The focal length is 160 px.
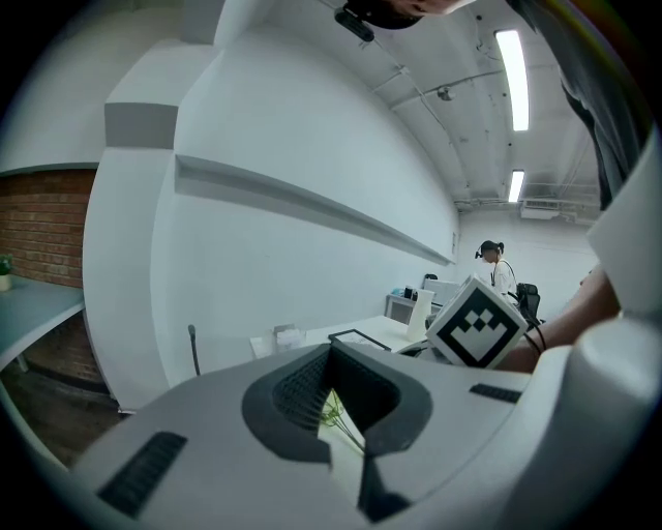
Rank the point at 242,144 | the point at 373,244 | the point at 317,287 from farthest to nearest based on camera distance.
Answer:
the point at 373,244, the point at 317,287, the point at 242,144

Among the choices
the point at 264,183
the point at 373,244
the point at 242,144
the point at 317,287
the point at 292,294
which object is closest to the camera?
the point at 242,144

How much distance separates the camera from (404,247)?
1940 mm

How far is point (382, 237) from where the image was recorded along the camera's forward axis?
1603 mm

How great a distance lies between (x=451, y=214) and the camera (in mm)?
3156

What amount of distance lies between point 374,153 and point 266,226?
120.6cm

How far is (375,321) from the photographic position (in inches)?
33.38

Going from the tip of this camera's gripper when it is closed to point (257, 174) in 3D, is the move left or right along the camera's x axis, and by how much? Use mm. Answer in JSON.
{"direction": "left", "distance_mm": 403}

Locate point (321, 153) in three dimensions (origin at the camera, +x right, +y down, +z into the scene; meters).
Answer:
(-0.066, -0.753, 0.924)

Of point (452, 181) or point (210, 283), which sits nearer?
point (210, 283)

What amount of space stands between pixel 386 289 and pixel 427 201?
1565mm

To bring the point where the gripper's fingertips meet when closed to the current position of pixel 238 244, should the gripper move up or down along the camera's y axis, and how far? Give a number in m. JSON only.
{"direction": "up", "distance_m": 0.169}

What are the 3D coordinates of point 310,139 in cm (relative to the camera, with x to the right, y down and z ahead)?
(-13.2, -82.7, 85.9)

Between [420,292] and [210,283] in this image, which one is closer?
[420,292]

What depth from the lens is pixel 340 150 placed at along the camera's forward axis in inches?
40.20

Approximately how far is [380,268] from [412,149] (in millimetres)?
1776

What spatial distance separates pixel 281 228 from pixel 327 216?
374 millimetres

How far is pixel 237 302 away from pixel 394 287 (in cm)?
171.1

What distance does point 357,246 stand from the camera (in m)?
1.390

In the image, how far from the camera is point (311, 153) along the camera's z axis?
0.882m

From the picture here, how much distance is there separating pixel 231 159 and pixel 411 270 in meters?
2.321

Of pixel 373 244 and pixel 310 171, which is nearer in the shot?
pixel 310 171

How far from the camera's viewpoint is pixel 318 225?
1.122 metres

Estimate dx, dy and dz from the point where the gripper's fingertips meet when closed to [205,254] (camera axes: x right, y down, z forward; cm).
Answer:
(-68.5, -11.2, 60.0)

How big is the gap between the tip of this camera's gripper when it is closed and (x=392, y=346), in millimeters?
592

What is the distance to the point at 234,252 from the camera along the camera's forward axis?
0.804 metres

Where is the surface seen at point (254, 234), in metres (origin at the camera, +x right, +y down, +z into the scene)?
(-0.450, -0.182, 0.865)
